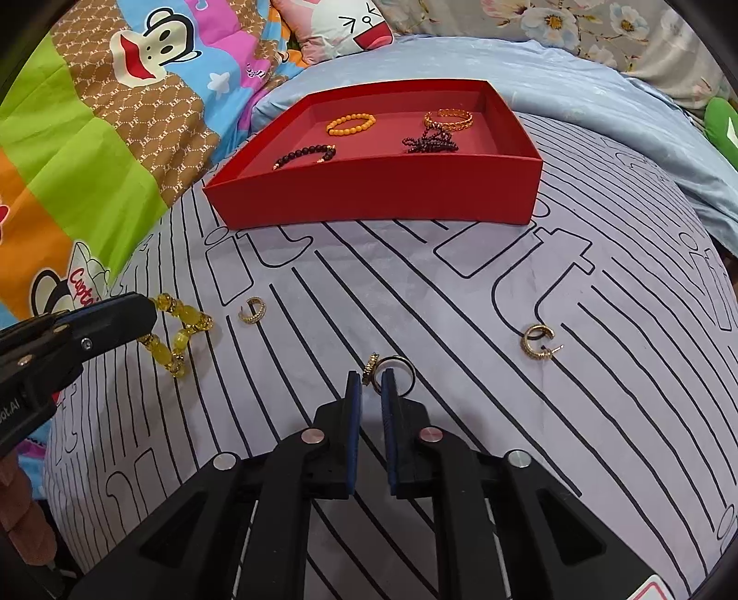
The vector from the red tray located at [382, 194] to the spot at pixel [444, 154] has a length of 0.05 m.
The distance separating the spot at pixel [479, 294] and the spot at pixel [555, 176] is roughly 0.16 m.
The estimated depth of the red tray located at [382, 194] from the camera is 0.17 m.
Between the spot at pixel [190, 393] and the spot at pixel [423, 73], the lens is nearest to the spot at pixel [190, 393].
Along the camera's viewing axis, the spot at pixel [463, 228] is 0.17 m out.
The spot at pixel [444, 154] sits 0.14 m from the camera.
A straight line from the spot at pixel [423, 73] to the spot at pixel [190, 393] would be 0.51 m long.
